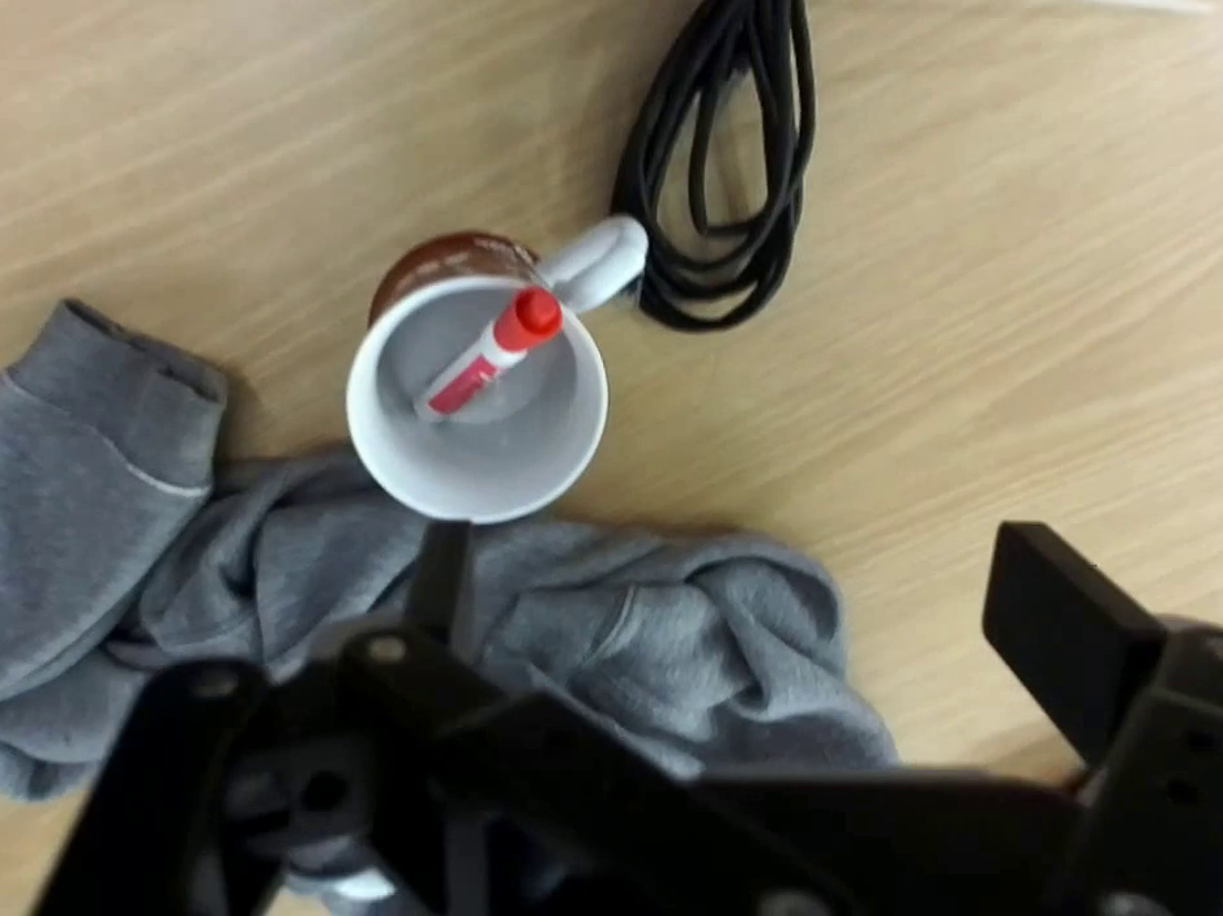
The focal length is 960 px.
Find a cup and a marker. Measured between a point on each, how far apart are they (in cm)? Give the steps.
Cup: pixel (479, 467), depth ≈ 38.6 cm
Marker: pixel (525, 326), depth ≈ 32.3 cm
Difference across the image ≈ 5.3 cm
Depth difference = 38.6 − 32.3 = 6.3 cm
Total distance = √(difference across the image² + depth difference²) = √(5.3² + 6.3²) = 8.2 cm
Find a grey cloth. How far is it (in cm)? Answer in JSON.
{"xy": [102, 565], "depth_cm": 39.8}
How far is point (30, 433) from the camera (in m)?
0.410
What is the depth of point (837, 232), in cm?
42.4
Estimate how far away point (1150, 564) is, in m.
0.505
